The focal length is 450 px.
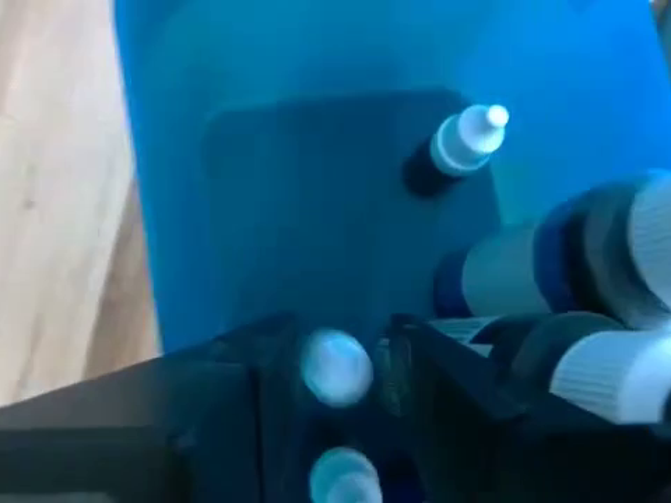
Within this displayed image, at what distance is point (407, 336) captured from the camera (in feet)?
0.302

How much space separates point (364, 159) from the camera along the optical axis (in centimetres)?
16.4

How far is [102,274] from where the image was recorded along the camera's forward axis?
0.470 ft

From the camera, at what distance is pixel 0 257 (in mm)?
138

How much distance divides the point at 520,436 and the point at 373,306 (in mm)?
103

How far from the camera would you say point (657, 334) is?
70 mm

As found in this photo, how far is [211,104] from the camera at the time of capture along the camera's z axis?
153mm

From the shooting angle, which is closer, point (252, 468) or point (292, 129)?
point (252, 468)

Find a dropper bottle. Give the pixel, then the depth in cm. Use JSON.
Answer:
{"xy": [337, 366], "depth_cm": 12.7}

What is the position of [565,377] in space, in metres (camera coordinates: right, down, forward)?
(0.036, 0.020, 0.073)

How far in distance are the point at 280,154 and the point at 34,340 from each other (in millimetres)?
101

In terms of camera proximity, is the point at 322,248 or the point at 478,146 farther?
the point at 322,248

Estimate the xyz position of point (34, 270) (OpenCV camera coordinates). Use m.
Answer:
(-0.098, 0.006, 0.139)

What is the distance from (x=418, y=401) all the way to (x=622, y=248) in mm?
47

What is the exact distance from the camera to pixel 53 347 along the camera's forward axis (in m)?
0.137

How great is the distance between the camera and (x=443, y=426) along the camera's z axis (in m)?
0.076

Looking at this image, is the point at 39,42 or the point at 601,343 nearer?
the point at 601,343

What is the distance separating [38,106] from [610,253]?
17.1cm
